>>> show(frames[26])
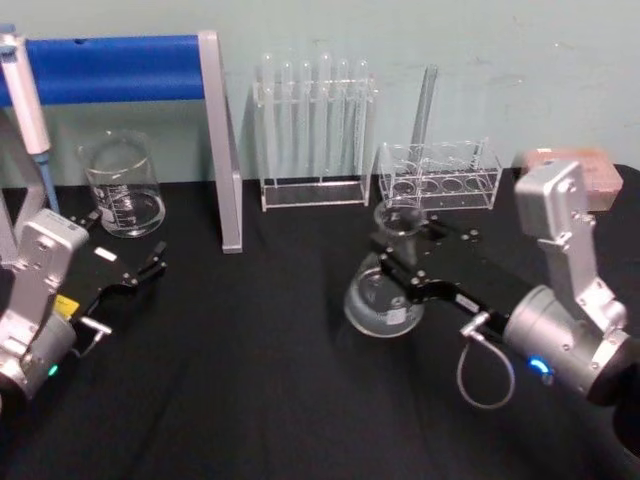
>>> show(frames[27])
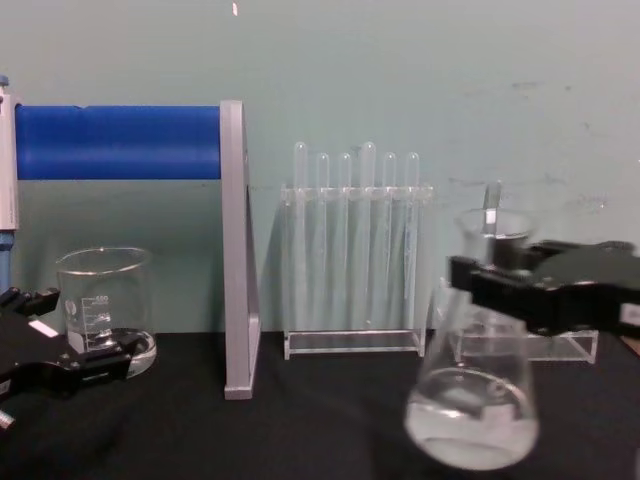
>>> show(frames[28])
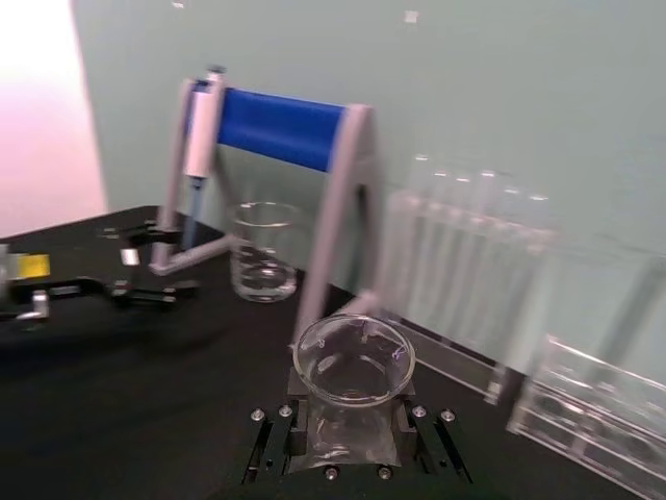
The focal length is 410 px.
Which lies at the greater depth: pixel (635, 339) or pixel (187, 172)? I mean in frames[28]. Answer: Pixel (187, 172).
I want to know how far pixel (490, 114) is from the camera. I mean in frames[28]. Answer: About 408 millimeters from the camera.
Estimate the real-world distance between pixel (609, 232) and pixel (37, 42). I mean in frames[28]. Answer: I'd say 1050 millimeters.
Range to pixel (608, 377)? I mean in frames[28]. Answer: Roughly 400 millimeters from the viewpoint.
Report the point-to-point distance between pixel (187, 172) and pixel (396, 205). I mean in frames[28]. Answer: Approximately 267 millimeters.
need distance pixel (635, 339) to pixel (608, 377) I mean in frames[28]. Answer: Roughly 46 millimeters.
